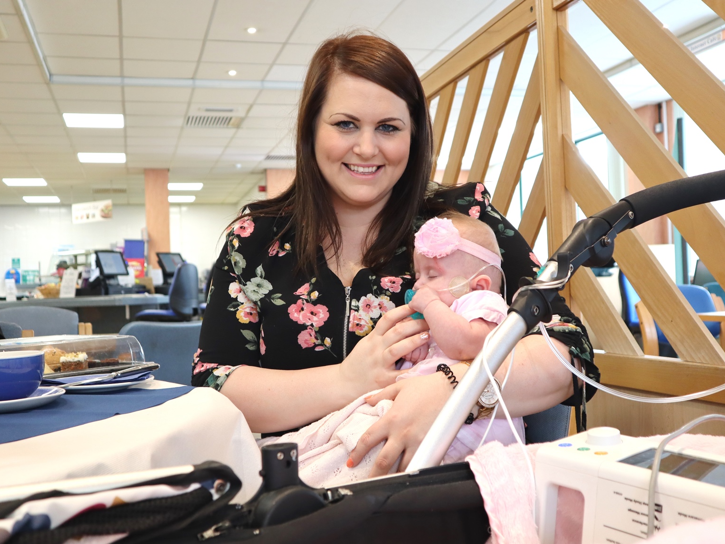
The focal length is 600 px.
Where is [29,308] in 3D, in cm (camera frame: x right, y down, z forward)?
(-167, 18, 301)

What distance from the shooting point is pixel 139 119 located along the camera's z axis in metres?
8.11

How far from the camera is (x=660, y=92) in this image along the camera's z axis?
24.4ft

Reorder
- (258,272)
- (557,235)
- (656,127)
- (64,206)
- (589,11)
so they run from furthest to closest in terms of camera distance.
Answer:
(64,206) → (656,127) → (589,11) → (557,235) → (258,272)

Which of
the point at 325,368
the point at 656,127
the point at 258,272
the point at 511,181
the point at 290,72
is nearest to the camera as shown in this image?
the point at 325,368

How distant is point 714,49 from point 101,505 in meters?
7.09

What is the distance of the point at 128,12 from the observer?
4996mm

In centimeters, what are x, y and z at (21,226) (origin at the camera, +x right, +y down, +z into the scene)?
(-918, -122, 1618)

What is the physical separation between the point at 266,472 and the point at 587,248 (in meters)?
0.44

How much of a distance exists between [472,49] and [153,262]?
11.0m

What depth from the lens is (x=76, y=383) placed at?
3.60 ft

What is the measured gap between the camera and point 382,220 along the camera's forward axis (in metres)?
1.52

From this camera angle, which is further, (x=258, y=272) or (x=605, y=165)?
(x=605, y=165)

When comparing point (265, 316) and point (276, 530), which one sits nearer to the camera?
point (276, 530)

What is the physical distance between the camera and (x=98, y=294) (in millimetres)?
6333

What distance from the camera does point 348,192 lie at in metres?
1.41

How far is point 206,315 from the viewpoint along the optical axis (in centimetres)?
145

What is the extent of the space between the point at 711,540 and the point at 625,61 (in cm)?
719

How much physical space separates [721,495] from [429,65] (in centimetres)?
654

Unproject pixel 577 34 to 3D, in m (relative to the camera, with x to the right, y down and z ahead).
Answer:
(2.12, -2.34, 5.89)

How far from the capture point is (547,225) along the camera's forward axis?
1.85 metres

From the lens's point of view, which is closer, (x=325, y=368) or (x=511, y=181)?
(x=325, y=368)

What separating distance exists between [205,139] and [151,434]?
9273mm
